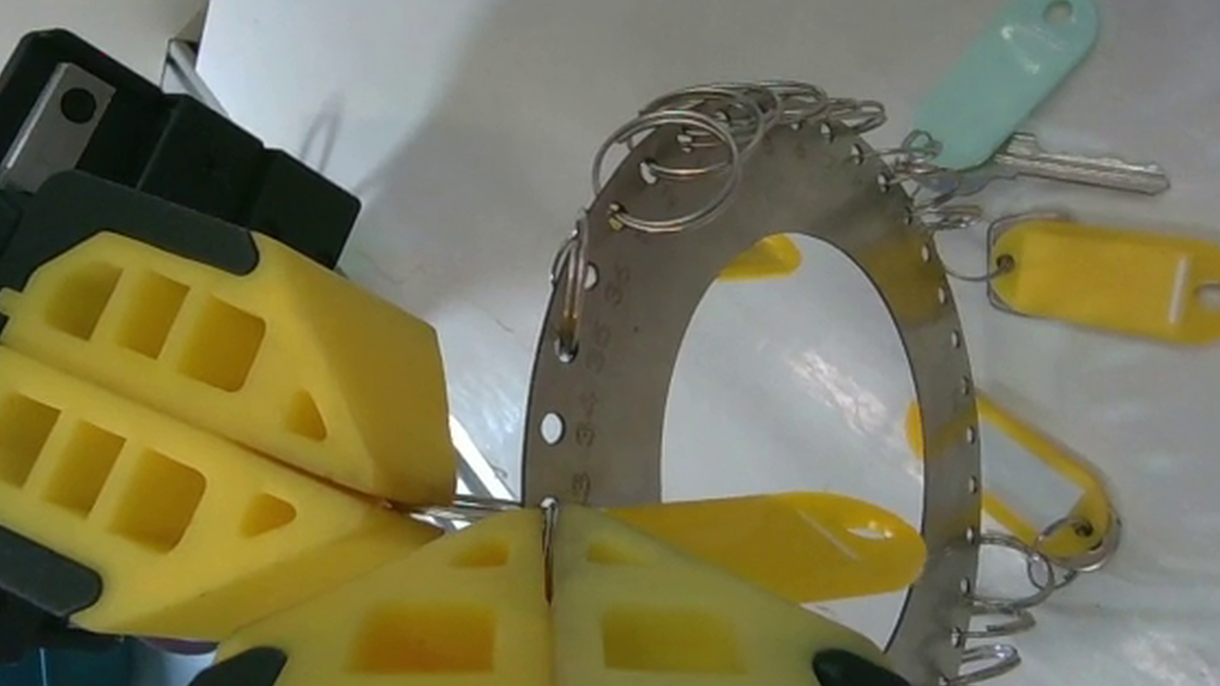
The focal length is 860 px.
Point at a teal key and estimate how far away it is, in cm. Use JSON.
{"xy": [1044, 35], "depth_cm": 19.7}
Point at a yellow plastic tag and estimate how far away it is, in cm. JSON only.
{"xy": [1131, 282], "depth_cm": 18.1}
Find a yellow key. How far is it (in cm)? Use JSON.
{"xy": [1088, 530], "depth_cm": 18.9}
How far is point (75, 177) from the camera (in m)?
0.12
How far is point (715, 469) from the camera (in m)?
0.27
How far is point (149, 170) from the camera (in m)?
0.16
